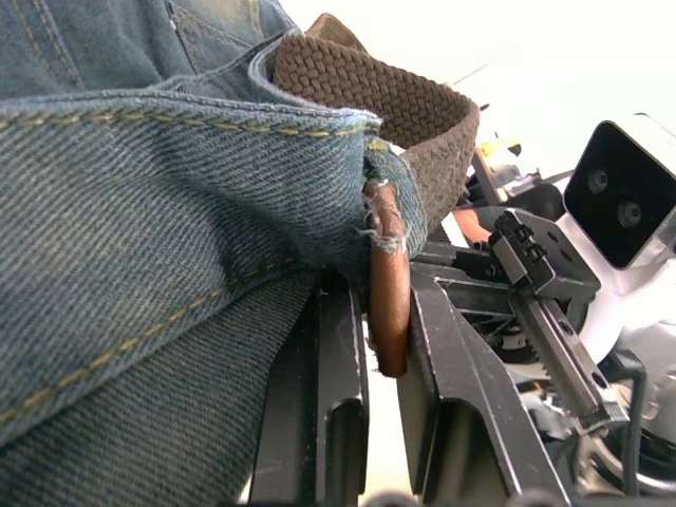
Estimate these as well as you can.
Operator: Which has more distance from the camera: the surface at column 101, row 18 or the surface at column 71, row 349?
Robot: the surface at column 101, row 18
Operator: Which has more distance from the camera: the surface at column 43, row 285 or the surface at column 228, row 308?
Robot: the surface at column 228, row 308
Operator: Which has more distance from the camera: the surface at column 355, row 423 or the surface at column 301, row 265?
Robot: the surface at column 301, row 265
Operator: Let me know the depth of the surface at column 59, row 461.
Robot: 6.7 cm
Operator: I'd like to know the distance between the surface at column 71, row 349 and the surface at column 59, row 461.
Robot: 1.8 cm
Operator: How far are the surface at column 101, row 18 and the surface at column 355, row 423 from each other?
Robot: 16.9 cm
Operator: Could you work out the distance between the surface at column 228, row 308 and the surface at column 43, row 285?
Robot: 3.5 cm
